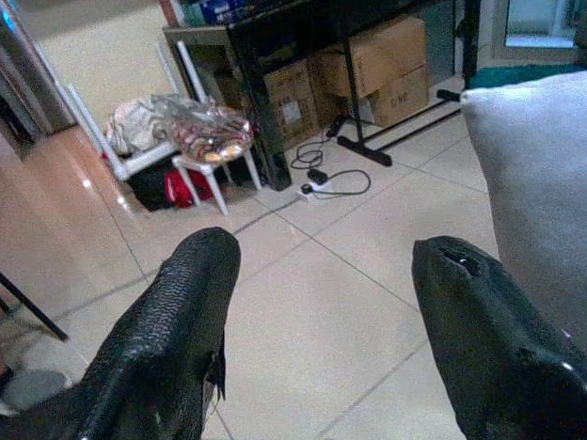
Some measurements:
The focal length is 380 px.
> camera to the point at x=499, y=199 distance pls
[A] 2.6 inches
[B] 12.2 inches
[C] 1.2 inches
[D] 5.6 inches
[B] 12.2 inches
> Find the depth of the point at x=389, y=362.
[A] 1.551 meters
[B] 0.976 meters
[B] 0.976 meters
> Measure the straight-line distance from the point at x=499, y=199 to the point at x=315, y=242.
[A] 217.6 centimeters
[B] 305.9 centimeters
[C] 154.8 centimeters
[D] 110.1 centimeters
[D] 110.1 centimeters
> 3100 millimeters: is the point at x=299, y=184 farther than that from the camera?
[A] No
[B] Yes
[A] No
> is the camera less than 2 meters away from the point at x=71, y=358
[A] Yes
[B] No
[A] Yes
